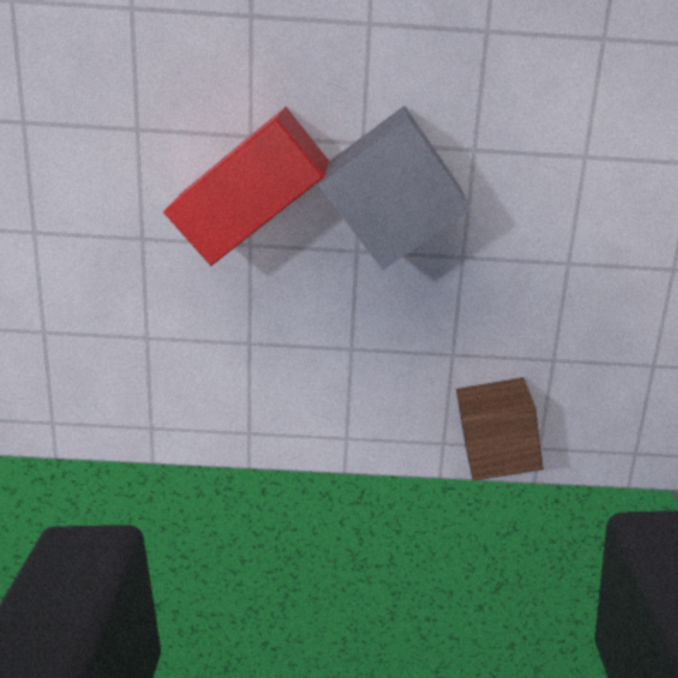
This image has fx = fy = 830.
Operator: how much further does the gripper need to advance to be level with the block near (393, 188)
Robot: The block near (393, 188) is 10.0 in ahead.
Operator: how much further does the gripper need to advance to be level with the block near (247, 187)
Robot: The block near (247, 187) is 10.2 in ahead.
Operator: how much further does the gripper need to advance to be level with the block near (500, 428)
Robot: The block near (500, 428) is 10.3 in ahead.
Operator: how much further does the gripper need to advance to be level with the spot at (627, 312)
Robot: The spot at (627, 312) is 11.7 in ahead.
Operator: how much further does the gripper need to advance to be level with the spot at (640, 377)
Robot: The spot at (640, 377) is 11.7 in ahead.
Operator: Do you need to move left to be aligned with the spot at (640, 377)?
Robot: No
